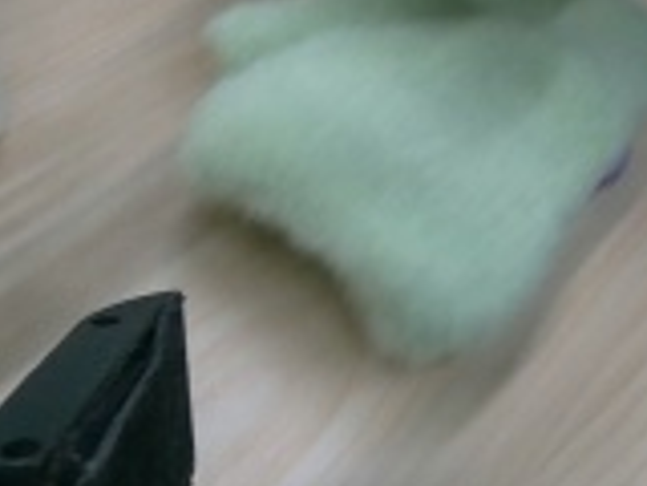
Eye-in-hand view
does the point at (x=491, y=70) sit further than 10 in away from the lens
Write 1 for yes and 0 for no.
0

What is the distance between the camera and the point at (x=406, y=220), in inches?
It's roughly 5.6 in from the lens.

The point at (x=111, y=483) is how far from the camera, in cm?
It's 7.5 cm away.

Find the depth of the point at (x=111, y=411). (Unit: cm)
Maybe 7.9 cm.

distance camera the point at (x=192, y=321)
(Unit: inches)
6.2 in.

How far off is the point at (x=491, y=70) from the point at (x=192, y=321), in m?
Just about 0.073 m.

